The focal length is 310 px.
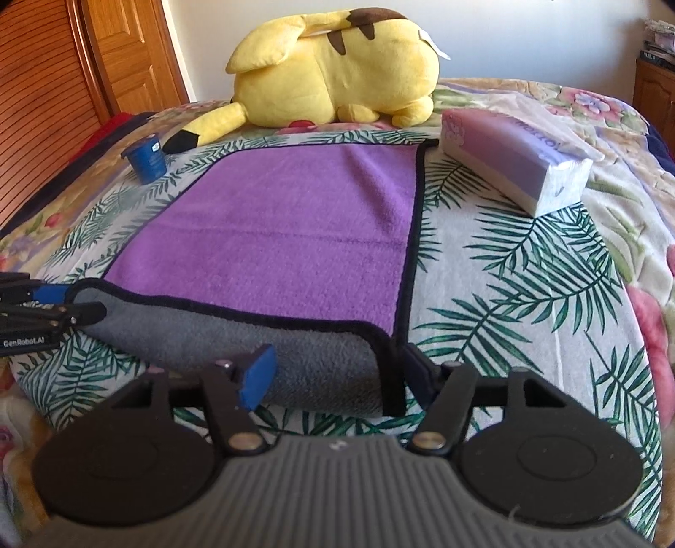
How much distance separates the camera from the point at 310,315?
0.630 feet

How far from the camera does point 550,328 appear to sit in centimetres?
16.3

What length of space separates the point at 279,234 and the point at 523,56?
4.931ft

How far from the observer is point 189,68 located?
1.410 meters

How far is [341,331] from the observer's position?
0.158 metres

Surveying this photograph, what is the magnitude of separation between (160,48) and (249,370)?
1969 mm

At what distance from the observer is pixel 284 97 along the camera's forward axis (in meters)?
0.464

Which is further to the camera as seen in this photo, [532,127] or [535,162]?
[532,127]

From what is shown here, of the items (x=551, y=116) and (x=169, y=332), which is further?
(x=551, y=116)

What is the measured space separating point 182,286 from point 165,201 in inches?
7.66

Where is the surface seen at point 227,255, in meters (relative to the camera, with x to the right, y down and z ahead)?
(-0.091, -0.018, 0.244)

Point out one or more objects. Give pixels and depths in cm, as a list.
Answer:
- lilac wrapped tissue pack (515,162): 23.2 cm

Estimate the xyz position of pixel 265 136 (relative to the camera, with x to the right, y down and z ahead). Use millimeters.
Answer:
(-126, -241, 488)

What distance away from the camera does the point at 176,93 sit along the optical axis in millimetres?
1420

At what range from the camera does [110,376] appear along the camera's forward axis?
0.175 m

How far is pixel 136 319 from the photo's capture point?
0.193 meters

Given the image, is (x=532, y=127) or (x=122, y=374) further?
(x=532, y=127)

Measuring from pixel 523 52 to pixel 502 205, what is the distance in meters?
1.375
